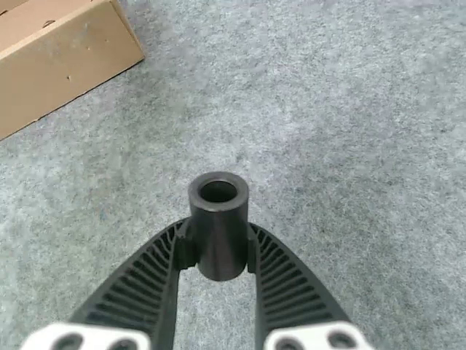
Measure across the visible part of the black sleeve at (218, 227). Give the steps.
True size ≈ 4.0 cm
Endpoints: (218, 171), (218, 281)
Apparent size = 281 − 171 = 110 px
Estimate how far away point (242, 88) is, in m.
0.282
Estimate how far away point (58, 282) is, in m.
0.243
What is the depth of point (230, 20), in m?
0.318
